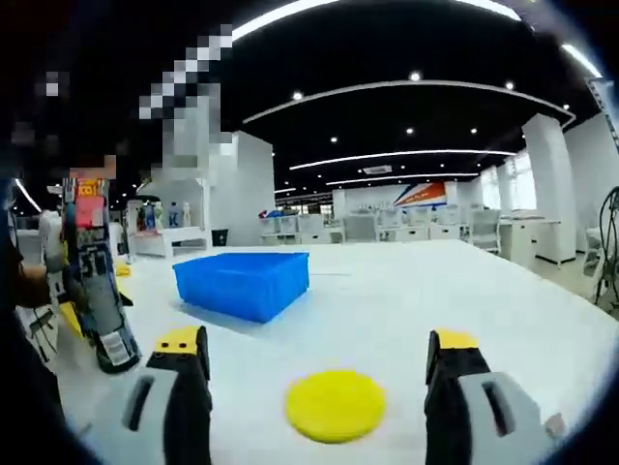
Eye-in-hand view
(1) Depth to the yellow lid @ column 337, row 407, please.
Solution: roughly 10 centimeters
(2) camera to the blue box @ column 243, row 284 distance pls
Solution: roughly 26 centimeters
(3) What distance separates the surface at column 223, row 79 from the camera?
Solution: roughly 196 centimeters
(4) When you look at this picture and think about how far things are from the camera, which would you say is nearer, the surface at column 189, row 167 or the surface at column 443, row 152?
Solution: the surface at column 189, row 167
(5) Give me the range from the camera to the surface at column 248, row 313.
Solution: roughly 27 centimeters
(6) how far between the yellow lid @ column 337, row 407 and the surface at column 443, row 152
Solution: roughly 593 centimeters
